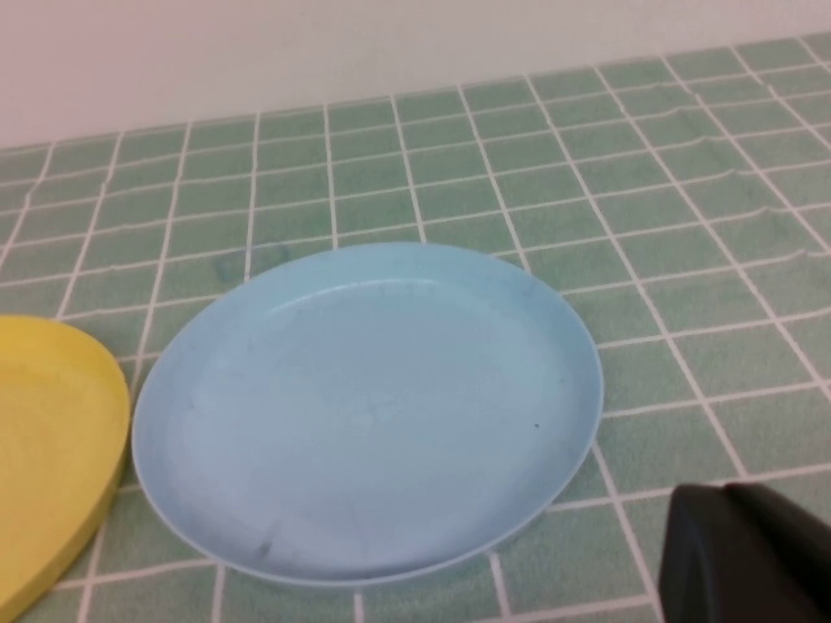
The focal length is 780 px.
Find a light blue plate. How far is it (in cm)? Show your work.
Location: (379, 408)
Edge pixels: (135, 461), (599, 368)
Apparent size = sqrt((599 - 135)^2 + (461 - 368)^2) = 473 px
Actual size: about 19.0 cm
Depth = focal length * actual size / apparent size = 780 * 19.0 / 473 = 31.3 cm
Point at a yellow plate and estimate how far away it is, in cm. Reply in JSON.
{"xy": [65, 396], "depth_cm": 35.3}
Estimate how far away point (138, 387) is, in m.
0.357
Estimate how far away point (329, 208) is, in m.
0.446
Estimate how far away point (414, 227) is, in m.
0.427
